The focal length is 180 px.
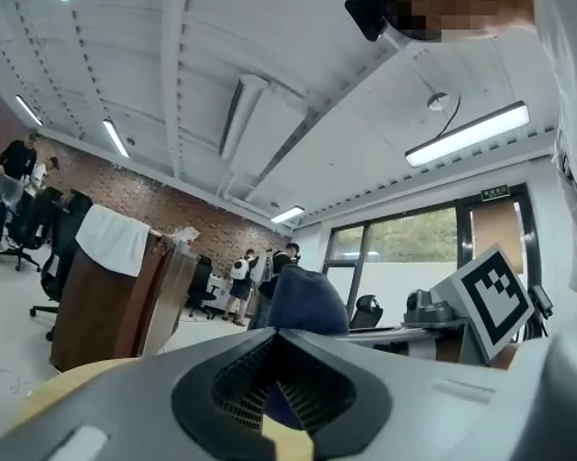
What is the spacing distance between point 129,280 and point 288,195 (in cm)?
343.6

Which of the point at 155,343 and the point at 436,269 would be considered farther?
the point at 436,269

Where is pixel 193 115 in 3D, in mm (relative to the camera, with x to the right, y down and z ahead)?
(-1384, -1753, 2249)

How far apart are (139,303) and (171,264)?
310 millimetres

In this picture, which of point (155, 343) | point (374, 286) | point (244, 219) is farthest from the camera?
point (244, 219)

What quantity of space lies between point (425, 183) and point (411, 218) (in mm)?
706

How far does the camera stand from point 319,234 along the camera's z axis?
4041 millimetres

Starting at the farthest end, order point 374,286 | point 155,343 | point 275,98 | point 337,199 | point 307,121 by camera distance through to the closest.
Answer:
point 337,199
point 374,286
point 307,121
point 275,98
point 155,343

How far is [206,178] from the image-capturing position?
12.932ft

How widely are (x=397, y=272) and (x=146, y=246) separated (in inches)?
120.11

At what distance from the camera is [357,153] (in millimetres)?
2303

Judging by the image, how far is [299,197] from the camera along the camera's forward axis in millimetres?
3817

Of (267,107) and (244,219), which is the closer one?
(267,107)

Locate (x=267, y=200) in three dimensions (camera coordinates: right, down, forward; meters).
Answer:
(-0.505, -0.731, 4.242)

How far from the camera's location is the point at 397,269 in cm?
256.4

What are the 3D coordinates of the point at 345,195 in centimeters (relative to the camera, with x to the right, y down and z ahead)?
(106.3, -65.9, 328.4)

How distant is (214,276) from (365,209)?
3.291m

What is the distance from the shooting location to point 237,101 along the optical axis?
1.667 m

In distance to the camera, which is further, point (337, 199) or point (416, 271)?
point (337, 199)

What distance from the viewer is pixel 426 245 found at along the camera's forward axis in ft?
7.659

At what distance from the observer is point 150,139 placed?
283.3 centimetres

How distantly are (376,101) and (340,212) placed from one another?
7.206ft

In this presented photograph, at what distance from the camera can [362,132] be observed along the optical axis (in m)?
1.969
